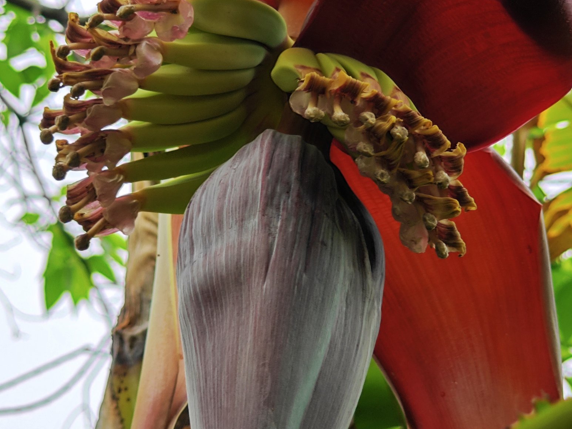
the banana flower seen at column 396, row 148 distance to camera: 67 cm
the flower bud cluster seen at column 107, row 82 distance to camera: 68 cm
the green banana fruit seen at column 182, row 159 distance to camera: 76 cm
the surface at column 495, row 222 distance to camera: 78 cm
